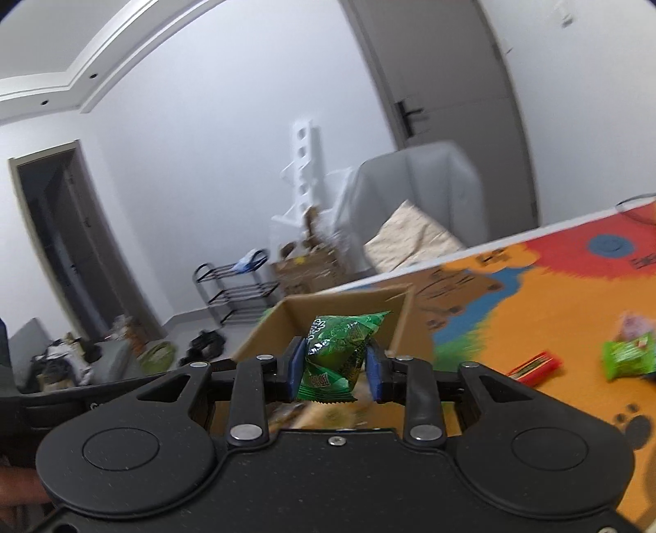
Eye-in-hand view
what's the gap in depth from the spot at x=456, y=394 to the spot at x=299, y=162
Measure in m. Roughly is fine.
1.7
green packet visible? Return a boolean.
true
Depth of the red packet from the viewer (m)? Roughly is fine.
0.2
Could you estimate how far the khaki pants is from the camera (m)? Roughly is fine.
not in the image
